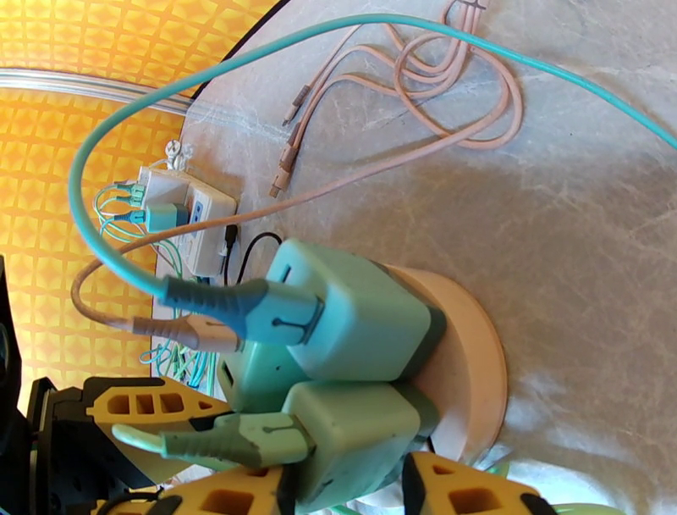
| farther from camera (the point at 435,199 vs the point at 233,444) | point at 435,199 |
| the point at 486,270 depth from viewpoint (centimetres) | 13 |
| the point at 619,226 distance from lens (centimetres) | 9 |
| camera distance difference the point at 491,156 vs the point at 294,387 (centimetres) | 4 |
| the point at 514,412 distance from lens (centimetres) | 12 |
| line length the point at 233,444 to the point at 435,199 (centimetres) | 13 |
| spatial distance the point at 619,226 to the point at 491,156 (centimetres) | 6 |
